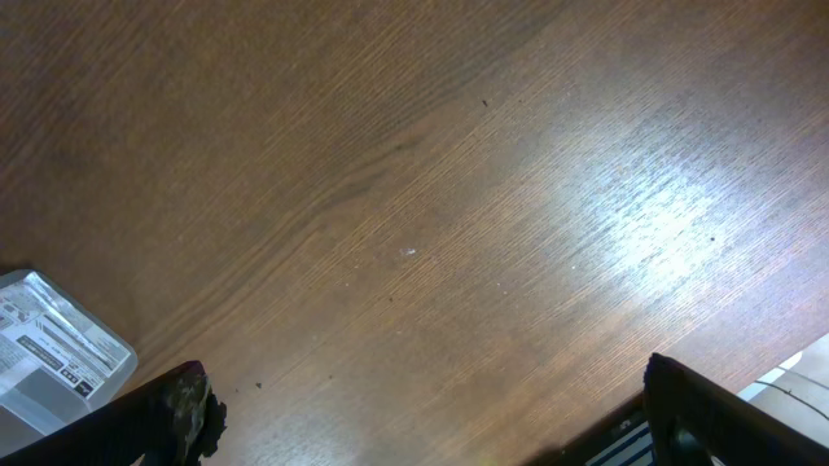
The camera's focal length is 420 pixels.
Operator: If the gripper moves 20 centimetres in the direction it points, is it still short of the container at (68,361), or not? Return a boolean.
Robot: false
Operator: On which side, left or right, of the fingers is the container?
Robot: Hmm, left.
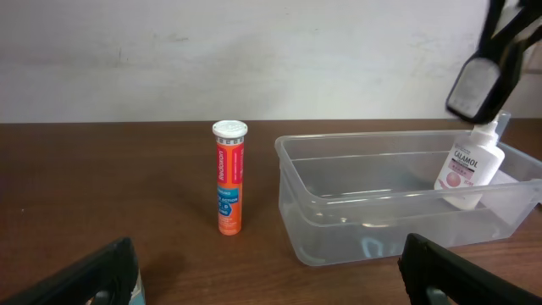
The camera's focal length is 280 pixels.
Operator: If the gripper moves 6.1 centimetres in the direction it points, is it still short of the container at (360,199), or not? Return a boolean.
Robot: true
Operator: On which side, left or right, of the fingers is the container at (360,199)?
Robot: Hmm, right.
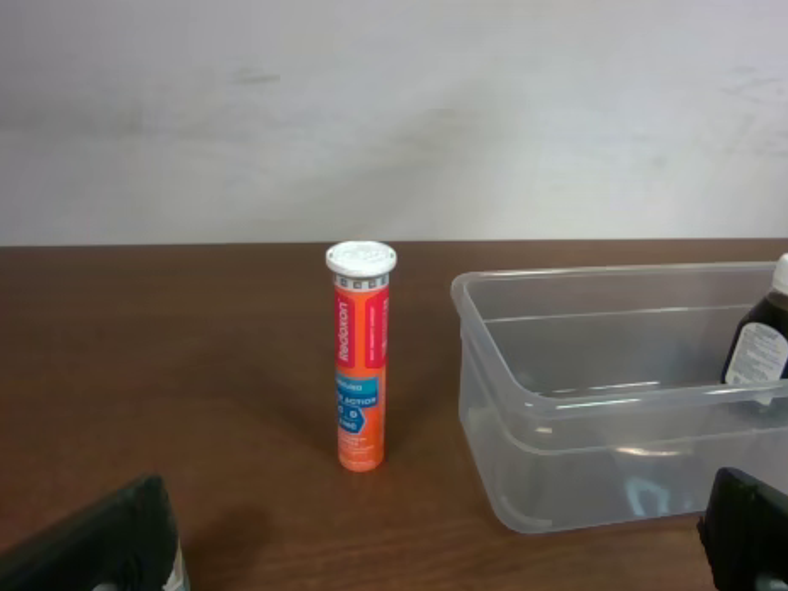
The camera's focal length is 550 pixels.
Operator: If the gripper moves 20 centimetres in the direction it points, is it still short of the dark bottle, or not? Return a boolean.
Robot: true
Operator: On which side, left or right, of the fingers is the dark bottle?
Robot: Hmm, right.
